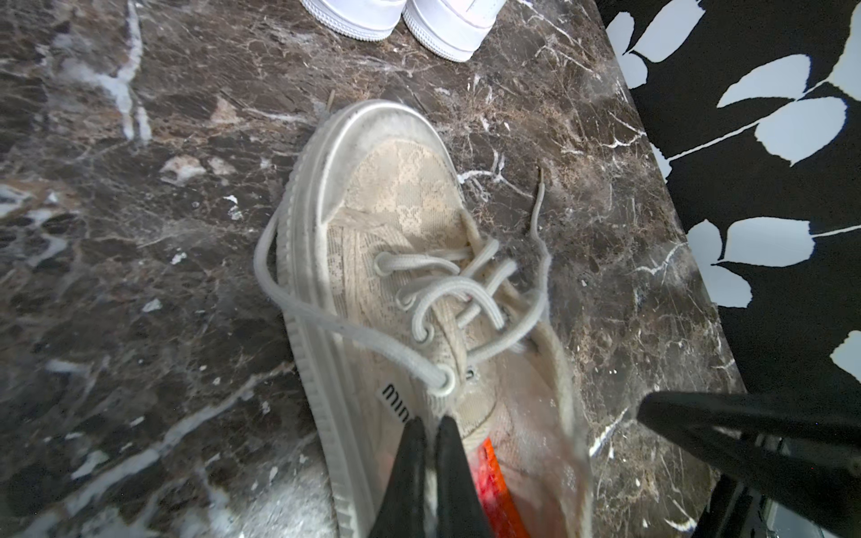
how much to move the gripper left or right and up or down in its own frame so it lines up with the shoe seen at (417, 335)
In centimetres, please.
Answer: left 0.2 centimetres and up 2.5 centimetres
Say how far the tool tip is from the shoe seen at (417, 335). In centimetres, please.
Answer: 2.8 centimetres
